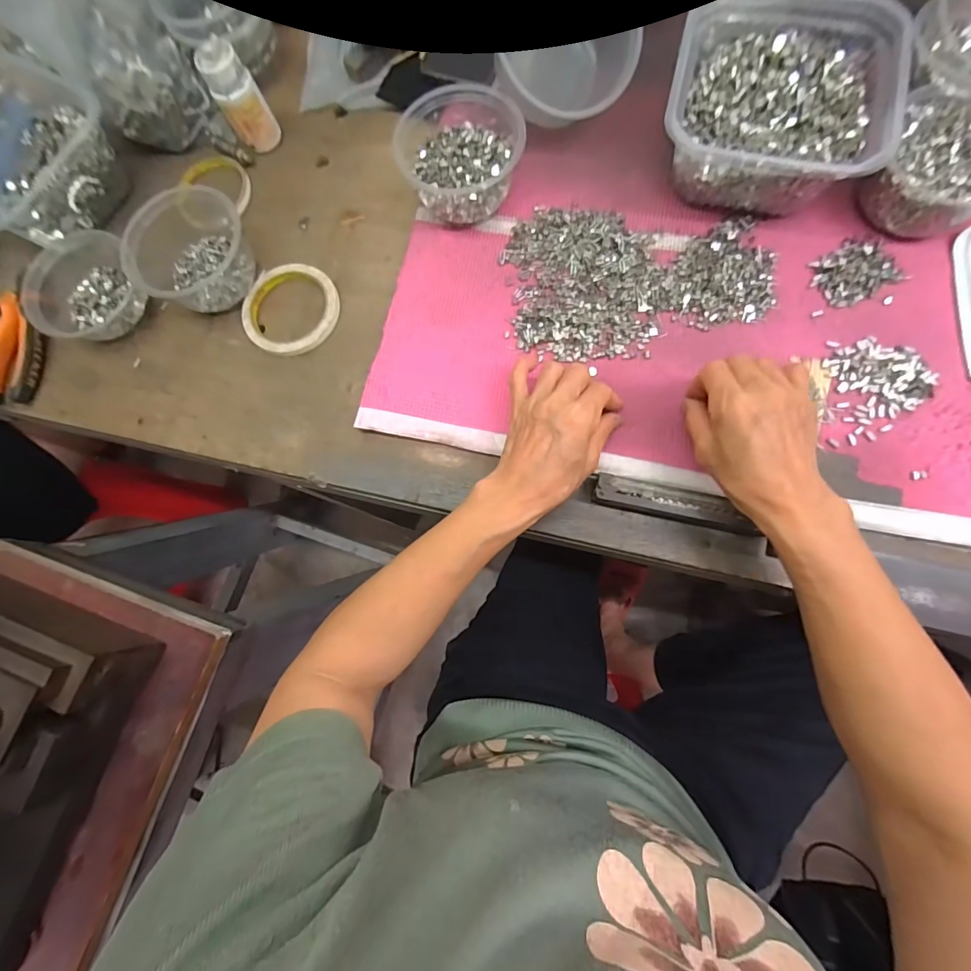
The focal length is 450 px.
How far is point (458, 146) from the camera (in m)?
0.40
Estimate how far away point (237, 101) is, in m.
0.45
